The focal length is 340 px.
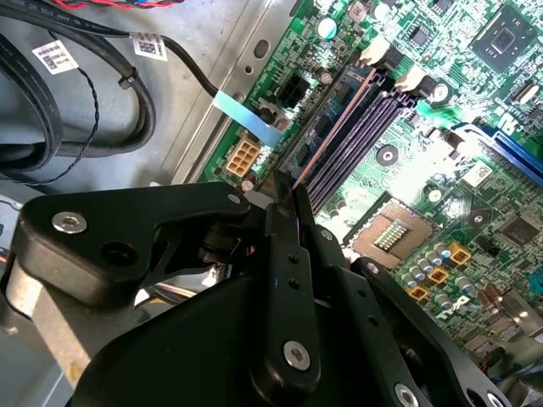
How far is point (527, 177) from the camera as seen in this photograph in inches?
7.52

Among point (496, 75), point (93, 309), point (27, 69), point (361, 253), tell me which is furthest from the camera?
point (361, 253)

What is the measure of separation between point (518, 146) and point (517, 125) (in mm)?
11

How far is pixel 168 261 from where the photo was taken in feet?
0.329

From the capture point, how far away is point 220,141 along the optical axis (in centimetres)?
17.9

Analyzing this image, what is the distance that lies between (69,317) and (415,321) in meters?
0.087

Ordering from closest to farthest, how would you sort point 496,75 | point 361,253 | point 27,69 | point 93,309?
point 93,309
point 27,69
point 496,75
point 361,253

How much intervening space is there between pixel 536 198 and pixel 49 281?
24.1 cm

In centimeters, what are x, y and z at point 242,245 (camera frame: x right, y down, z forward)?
(-1.0, 1.5, 11.6)

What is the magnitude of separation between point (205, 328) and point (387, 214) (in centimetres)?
15.5

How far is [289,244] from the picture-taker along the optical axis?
102 mm

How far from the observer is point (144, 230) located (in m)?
0.079

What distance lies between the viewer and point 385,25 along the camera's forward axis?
151mm

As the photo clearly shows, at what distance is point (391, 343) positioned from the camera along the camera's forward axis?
0.077 metres

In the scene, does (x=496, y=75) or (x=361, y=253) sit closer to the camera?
(x=496, y=75)

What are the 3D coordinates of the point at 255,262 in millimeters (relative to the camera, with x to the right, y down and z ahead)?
(-4, 18, 102)

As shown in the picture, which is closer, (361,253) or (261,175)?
(261,175)

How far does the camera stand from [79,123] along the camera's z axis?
18.5 centimetres

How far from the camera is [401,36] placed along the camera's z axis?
153 millimetres

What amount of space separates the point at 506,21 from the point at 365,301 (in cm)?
15.0

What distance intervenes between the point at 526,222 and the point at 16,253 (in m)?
0.248

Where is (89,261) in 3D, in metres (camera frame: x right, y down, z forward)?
(-0.035, 0.011, 0.064)

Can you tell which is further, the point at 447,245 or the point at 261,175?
the point at 447,245
